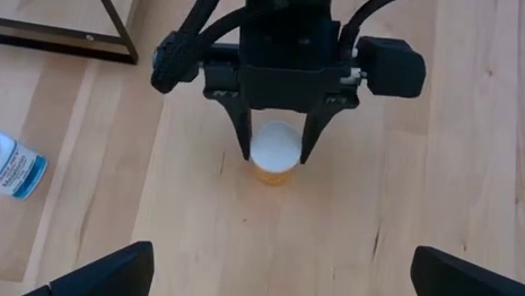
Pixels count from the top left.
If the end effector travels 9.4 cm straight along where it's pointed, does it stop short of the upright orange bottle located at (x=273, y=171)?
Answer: Yes.
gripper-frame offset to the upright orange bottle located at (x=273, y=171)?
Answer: Right by 0.9 cm, down by 2.8 cm, forward by 20.3 cm.
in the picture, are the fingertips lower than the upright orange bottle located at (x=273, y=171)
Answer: Yes.
